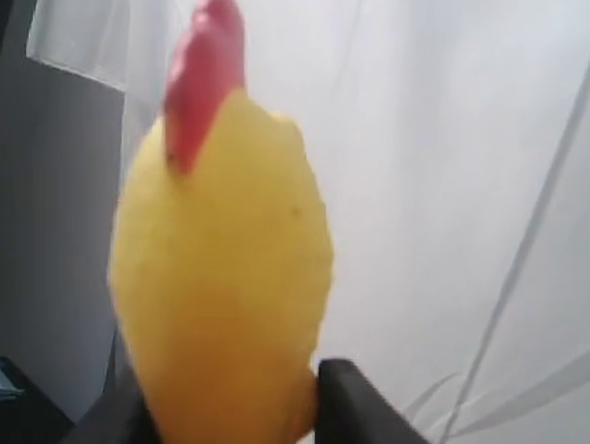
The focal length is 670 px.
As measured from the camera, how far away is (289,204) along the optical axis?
0.091m

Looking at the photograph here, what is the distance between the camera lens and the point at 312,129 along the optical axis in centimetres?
49.9

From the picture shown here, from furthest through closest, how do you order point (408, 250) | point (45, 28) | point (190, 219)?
point (45, 28) → point (408, 250) → point (190, 219)

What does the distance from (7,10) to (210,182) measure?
32.23 inches

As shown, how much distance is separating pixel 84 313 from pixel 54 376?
0.460ft

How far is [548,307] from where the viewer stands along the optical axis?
38.4 centimetres

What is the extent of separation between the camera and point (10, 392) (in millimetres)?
1031

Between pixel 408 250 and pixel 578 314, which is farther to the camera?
pixel 408 250

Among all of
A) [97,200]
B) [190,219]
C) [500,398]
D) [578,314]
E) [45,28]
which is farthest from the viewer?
[97,200]

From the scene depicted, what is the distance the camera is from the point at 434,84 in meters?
0.431

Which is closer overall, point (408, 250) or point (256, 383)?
point (256, 383)

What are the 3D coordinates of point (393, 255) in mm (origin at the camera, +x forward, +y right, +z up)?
(447, 64, -22)

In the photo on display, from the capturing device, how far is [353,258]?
469 millimetres

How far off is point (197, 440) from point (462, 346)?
13.58 inches

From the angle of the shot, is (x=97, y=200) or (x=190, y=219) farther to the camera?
(x=97, y=200)

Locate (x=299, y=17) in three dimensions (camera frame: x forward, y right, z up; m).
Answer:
(0.514, 0.003, 0.155)

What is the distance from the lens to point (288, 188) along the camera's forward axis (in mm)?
91

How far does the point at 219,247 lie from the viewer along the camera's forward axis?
8.6cm

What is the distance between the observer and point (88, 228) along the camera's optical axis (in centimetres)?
103.6

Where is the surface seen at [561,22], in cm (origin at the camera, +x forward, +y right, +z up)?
(38.2, 14.3, 10.8)

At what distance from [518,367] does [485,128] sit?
0.455ft

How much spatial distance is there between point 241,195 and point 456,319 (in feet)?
1.155

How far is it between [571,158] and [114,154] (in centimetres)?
76.1
